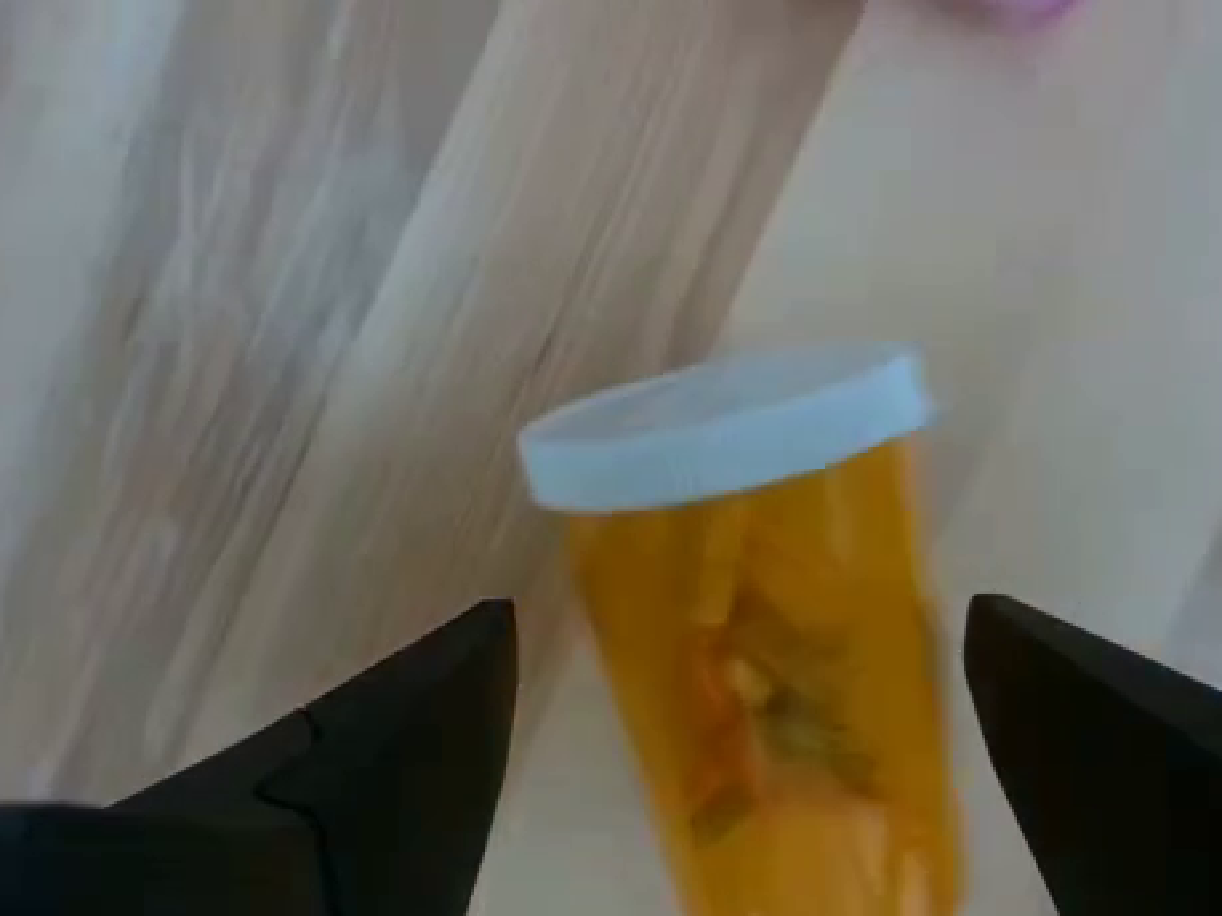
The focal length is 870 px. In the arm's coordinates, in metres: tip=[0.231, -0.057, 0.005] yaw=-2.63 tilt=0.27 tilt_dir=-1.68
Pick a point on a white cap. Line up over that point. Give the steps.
White cap: pixel (736, 424)
Where the gripper would land: (740, 634)
Offset right in the picture ≈ -0.002 m
Offset up in the picture ≈ 0.027 m
Picture right, in the arm's axes = (cos(yaw), sin(yaw)) = (cos(-2.63), sin(-2.63)) = (-0.872, -0.490)
Picture up, in the arm's axes = (-sin(yaw), cos(yaw)) = (0.490, -0.872)
Move = offset right × picture right + offset up × picture up = -0.002 × (-0.872, -0.490) + 0.027 × (0.490, -0.872) = (0.015, -0.023) m
Goal = tip + move = (0.231, -0.057) + (0.015, -0.023) = (0.246, -0.080) m
Distance to move = √(0.015² + (-0.023)²) = 0.027 m
Already lined up (within 0.02 m)? 0.027 ≥ 0.02, so no
